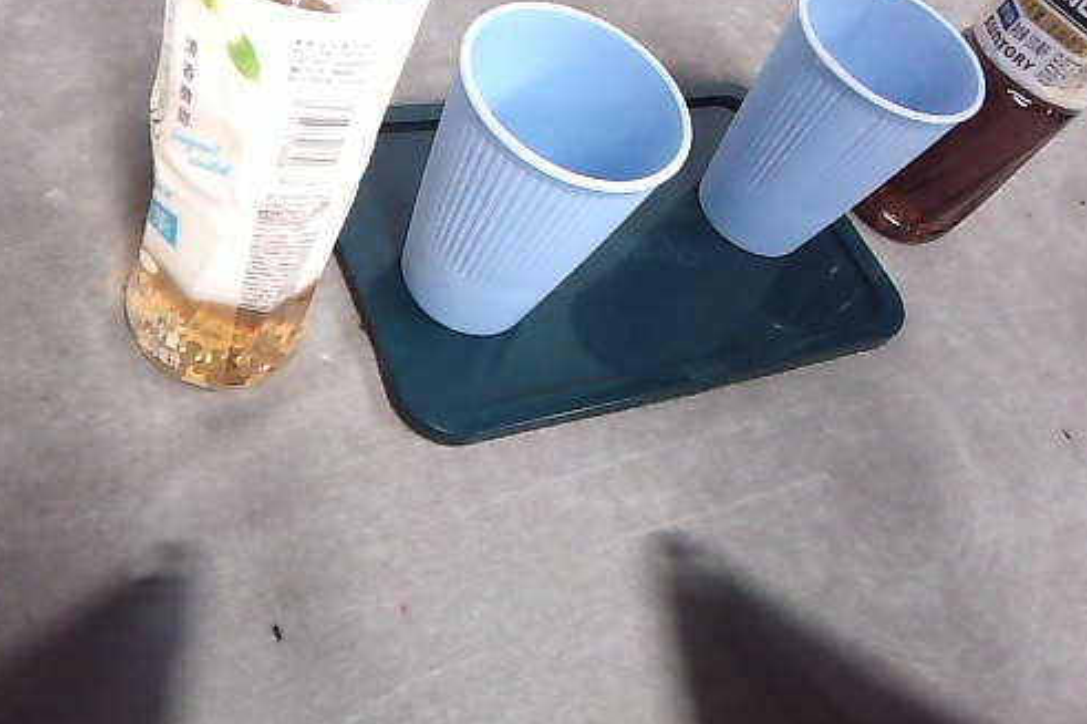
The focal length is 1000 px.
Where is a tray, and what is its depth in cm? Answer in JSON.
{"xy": [669, 313], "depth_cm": 43.7}
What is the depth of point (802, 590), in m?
0.387
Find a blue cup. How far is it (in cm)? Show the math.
Pixel: (567, 122)
Edges: (403, 261), (633, 41)
Size in pixels = sqrt((633 - 403)^2 + (261 - 41)^2) = 318 px
True size: about 11.7 cm
Depth = focal length * true size / size in pixels = 1000 * 11.7 / 318 = 36.8 cm
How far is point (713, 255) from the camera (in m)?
0.466
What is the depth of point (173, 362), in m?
0.341
